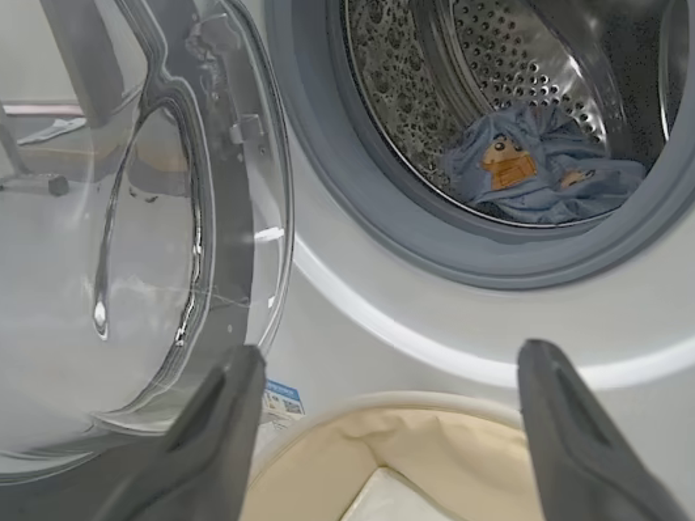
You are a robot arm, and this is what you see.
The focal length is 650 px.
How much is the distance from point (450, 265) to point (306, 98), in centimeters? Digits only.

17.2

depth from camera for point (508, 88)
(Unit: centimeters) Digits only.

76.9

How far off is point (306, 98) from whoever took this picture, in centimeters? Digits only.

50.6

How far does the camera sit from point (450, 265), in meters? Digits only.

0.503

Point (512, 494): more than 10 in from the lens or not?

yep

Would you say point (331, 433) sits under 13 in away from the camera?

nope

